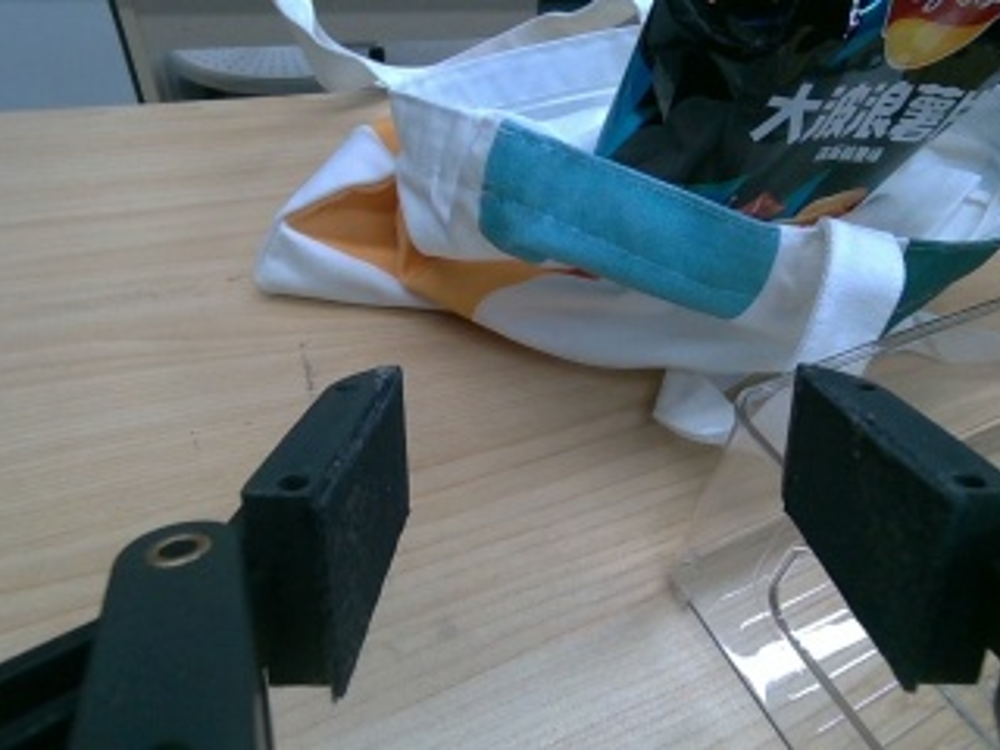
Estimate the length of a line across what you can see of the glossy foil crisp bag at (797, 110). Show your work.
Actual span: about 13.4 cm
Endpoints: (610, 110), (964, 110)
Apparent span = 964 - 610 = 354 px
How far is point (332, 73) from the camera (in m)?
0.300
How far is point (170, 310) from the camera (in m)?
0.290
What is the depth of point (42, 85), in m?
1.145
